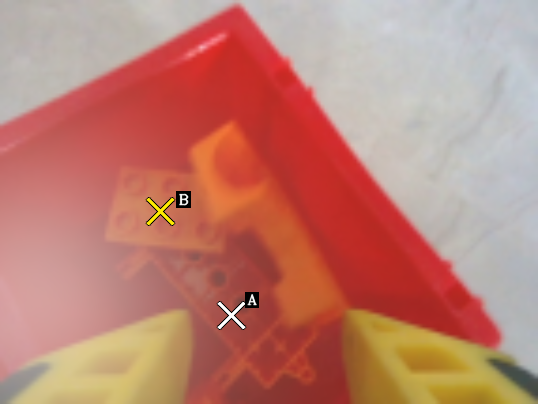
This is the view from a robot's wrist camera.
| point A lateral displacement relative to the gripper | Left by 0.6 inches. |
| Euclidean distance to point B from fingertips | 2.5 inches. |
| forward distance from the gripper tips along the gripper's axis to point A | 1.5 inches. |
